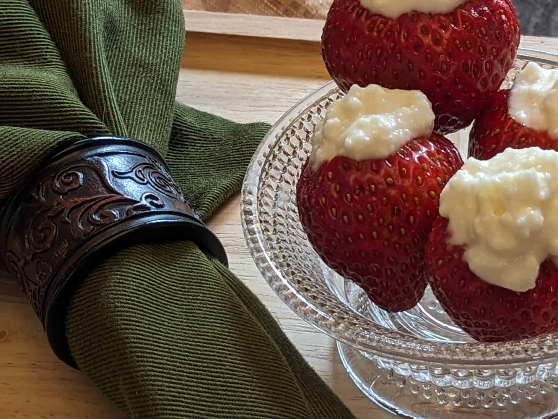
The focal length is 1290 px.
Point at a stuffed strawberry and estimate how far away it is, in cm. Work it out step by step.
Position in the image: (377, 191)
Edge pixels: (373, 302), (378, 87)
Apparent span = √((378 - 373)² + (302 - 87)²) = 215 px
True span ≈ 5.0 cm
Distance from the camera = focal length × true span / apparent span = 1290 × 5.0 / 215 = 30.0 cm
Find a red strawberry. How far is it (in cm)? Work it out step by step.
Position in the image: (426, 53)
Edge pixels: (322, 45), (512, 58)
Apparent span = √((512 - 322)² + (58 - 45)²) = 190 px
True span ≈ 4.6 cm
Distance from the camera = focal length × true span / apparent span = 1290 × 4.6 / 190 = 31.2 cm
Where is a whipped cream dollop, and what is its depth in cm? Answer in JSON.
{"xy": [520, 215], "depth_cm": 27.9}
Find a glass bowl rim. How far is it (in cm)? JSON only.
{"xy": [476, 349], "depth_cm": 28.3}
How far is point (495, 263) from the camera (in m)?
0.281
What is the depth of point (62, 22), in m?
0.363
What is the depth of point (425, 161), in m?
0.298
